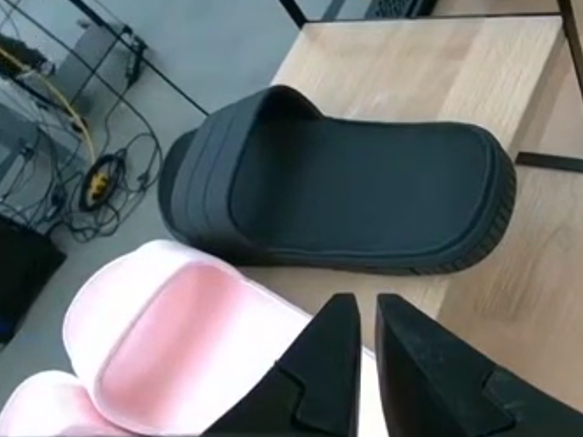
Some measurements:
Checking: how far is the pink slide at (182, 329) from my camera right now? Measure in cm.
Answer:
29.2 cm.
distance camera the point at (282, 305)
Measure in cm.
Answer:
28.2 cm.
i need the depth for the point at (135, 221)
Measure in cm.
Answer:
222.3 cm.
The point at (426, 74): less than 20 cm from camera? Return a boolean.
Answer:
False
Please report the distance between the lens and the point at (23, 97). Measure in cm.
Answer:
275.7 cm.
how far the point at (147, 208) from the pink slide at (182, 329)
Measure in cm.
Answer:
198.9 cm.
